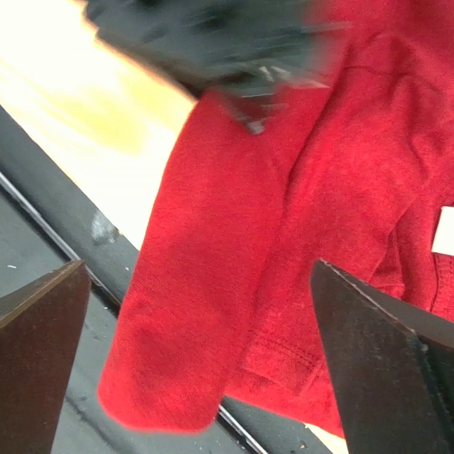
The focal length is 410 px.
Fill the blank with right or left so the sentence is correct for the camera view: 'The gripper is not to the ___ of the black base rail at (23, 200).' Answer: Left
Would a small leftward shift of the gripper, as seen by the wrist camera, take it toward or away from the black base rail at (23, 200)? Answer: Toward
